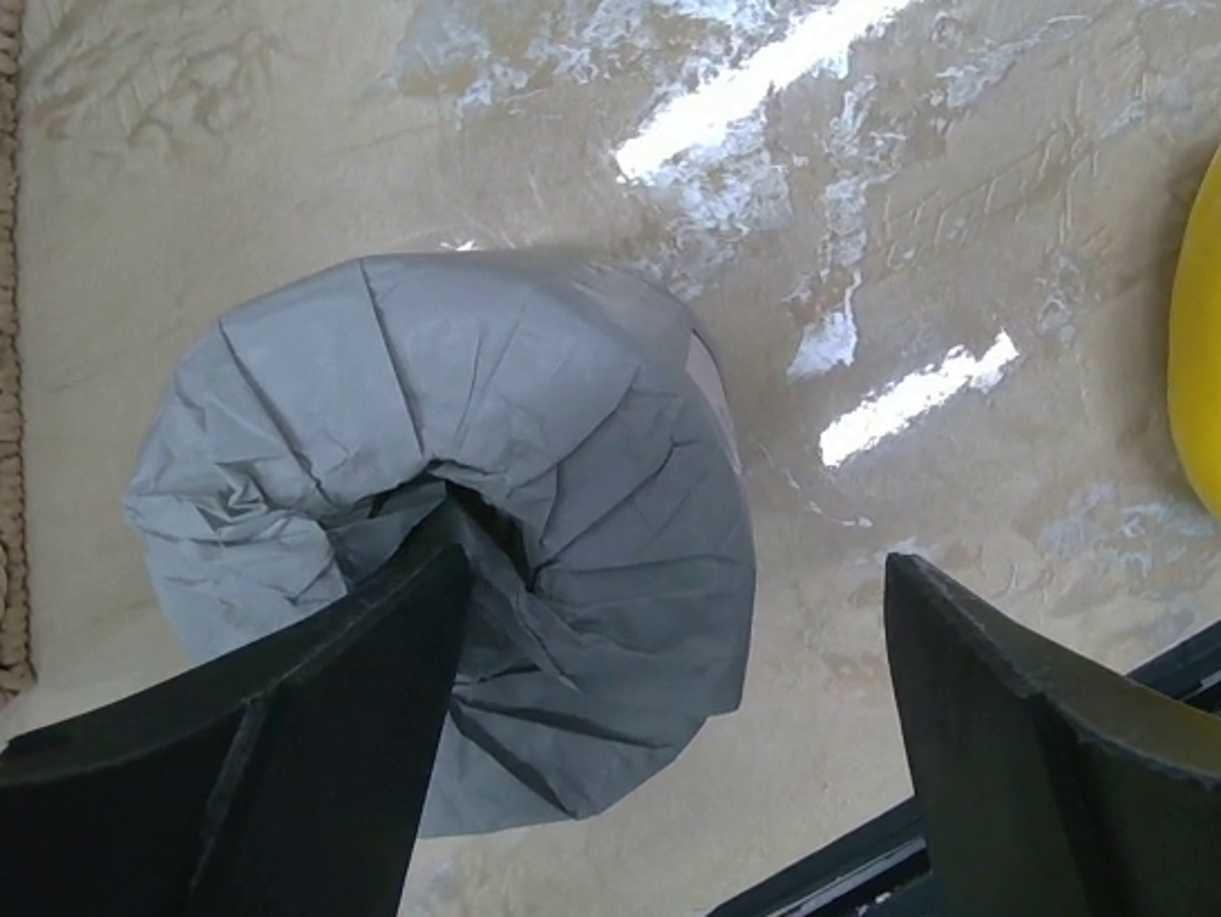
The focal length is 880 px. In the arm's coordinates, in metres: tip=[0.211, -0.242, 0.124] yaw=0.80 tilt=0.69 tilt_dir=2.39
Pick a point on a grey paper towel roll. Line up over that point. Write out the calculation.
Grey paper towel roll: pixel (475, 522)
Spot straight below the gripper: (672, 569)
Error right in the image ≈ -0.035 m
Error up in the image ≈ 0.007 m
Image right, in the arm's axes = (cos(yaw), sin(yaw)) = (cos(0.80), sin(0.80)) = (0.697, 0.717)
Image up, in the arm's axes = (-sin(yaw), cos(yaw)) = (-0.717, 0.697)
Move = error right × image right + error up × image up = -0.035 × (0.697, 0.717) + 0.007 × (-0.717, 0.697) = (-0.029, -0.020) m
Target = tip + move = (0.211, -0.242) + (-0.029, -0.020) = (0.182, -0.262) m
Length of the move = √((-0.029)² + (-0.020)²) = 0.035 m
Lined up to begin with (within 0.02 m)? 0.035 ≥ 0.02, so no
